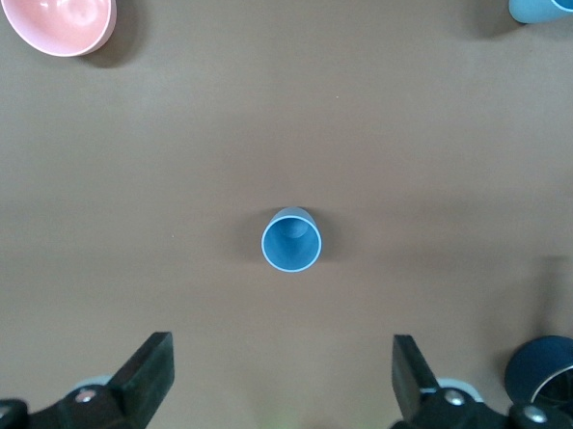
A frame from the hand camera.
The camera's distance to the sky-blue cup at (290,239) comes out to 58.8 cm.
